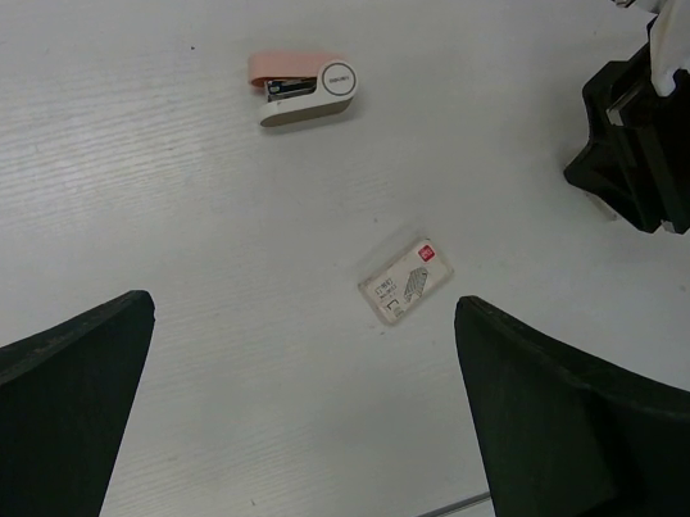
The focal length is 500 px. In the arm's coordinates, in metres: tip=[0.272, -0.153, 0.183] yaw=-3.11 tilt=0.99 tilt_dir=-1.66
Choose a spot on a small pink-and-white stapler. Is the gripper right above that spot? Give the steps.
Small pink-and-white stapler: at (303, 90)
Spot straight below the gripper: (263, 297)
Offset right in the picture ~ 0.021 m
Offset up in the picture ~ 0.124 m
Picture right, in the arm's axes = (cos(yaw), sin(yaw)) = (cos(-3.11), sin(-3.11)) = (-1.000, -0.032)
Picture up, in the arm's axes = (-sin(yaw), cos(yaw)) = (0.032, -1.000)
Move = offset right * picture right + offset up * picture up = 0.021 * (-1.000, -0.032) + 0.124 * (0.032, -1.000) = (-0.017, -0.125) m
Goal = tip + move = (0.272, -0.153) + (-0.017, -0.125) = (0.255, -0.278) m
Distance to move = sqrt((-0.017)**2 + (-0.125)**2) = 0.126 m
Lined up (within 0.02 m)? 0.126 >= 0.02, so no
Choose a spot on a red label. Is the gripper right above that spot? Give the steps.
Red label: at (427, 253)
Spot straight below the gripper: (263, 297)
Offset right in the picture ~ 0.102 m
Offset up in the picture ~ 0.028 m
Picture right, in the arm's axes = (cos(yaw), sin(yaw)) = (cos(-3.11), sin(-3.11)) = (-1.000, -0.032)
Picture up, in the arm's axes = (-sin(yaw), cos(yaw)) = (0.032, -1.000)
Move = offset right * picture right + offset up * picture up = 0.102 * (-1.000, -0.032) + 0.028 * (0.032, -1.000) = (-0.101, -0.031) m
Goal = tip + move = (0.272, -0.153) + (-0.101, -0.031) = (0.171, -0.184) m
Distance to move = sqrt((-0.101)**2 + (-0.031)**2) = 0.106 m
Lined up (within 0.02 m)? 0.106 >= 0.02, so no
